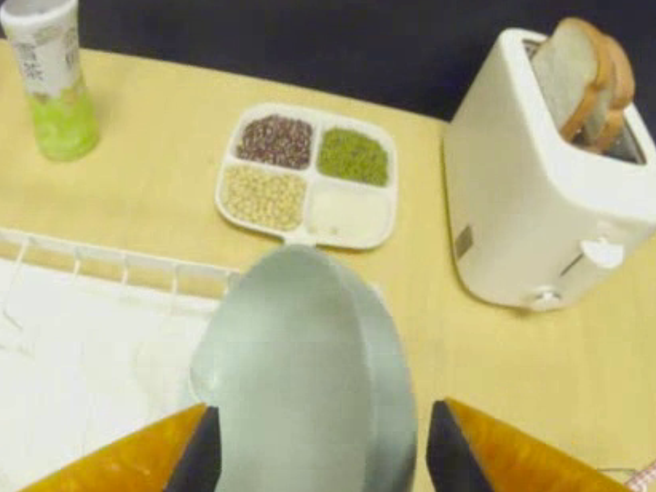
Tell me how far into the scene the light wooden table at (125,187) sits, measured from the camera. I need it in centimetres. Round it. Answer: 46 centimetres
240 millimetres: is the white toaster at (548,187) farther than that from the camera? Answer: Yep
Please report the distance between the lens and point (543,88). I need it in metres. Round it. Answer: 0.41 metres
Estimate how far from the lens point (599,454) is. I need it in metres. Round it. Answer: 0.40 metres
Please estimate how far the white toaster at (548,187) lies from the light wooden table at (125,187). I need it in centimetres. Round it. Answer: 37 centimetres
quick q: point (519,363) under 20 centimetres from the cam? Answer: Nope
